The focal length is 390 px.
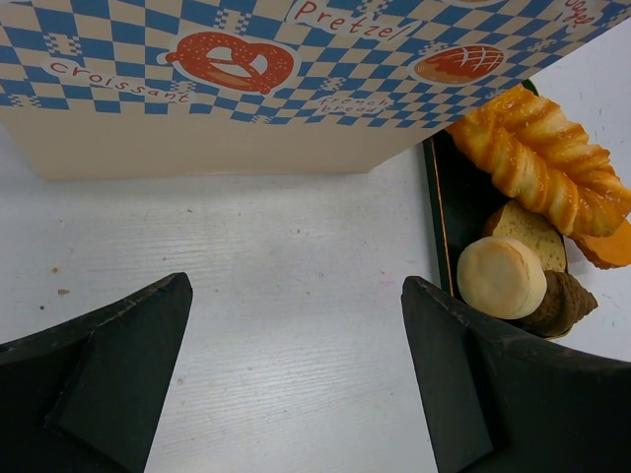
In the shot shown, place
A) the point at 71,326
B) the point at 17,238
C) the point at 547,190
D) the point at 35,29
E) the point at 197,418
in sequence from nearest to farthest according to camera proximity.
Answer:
the point at 71,326
the point at 35,29
the point at 17,238
the point at 197,418
the point at 547,190

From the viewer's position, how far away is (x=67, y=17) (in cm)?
12.8

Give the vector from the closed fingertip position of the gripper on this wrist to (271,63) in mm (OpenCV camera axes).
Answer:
(-11, -96, 22)

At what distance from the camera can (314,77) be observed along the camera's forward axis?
0.615ft

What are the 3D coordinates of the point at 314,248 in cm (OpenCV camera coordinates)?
(0.5, 0.7, 35.0)

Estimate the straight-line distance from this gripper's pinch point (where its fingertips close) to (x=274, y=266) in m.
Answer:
0.185

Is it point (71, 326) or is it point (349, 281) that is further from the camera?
point (349, 281)

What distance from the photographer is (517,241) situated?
1.194 feet

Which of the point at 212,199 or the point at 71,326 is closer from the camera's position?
the point at 71,326

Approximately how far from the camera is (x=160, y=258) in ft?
0.973

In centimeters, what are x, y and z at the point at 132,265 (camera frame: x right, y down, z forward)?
(-13.1, 1.9, 28.8)

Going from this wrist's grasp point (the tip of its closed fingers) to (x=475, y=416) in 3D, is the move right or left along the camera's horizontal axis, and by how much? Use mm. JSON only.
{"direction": "right", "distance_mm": 43}

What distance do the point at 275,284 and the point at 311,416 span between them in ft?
0.381

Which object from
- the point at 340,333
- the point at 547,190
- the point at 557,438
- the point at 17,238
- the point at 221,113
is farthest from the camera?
the point at 547,190

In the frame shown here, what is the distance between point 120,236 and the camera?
0.944 feet

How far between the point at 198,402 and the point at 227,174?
0.182 m

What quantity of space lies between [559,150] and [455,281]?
166 mm

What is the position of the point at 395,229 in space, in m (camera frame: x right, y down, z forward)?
(0.088, -0.011, 0.388)

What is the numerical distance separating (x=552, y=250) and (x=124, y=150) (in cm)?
44.3

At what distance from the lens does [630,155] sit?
578 millimetres

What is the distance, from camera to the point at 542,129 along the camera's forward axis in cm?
37.7

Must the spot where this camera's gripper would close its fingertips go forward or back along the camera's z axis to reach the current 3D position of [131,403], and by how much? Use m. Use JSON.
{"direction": "back", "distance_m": 0.049}

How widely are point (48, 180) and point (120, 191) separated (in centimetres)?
4.7

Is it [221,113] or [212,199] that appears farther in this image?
[212,199]

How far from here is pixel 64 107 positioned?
18.5 cm

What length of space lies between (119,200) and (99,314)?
0.217 meters

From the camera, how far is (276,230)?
33.8cm
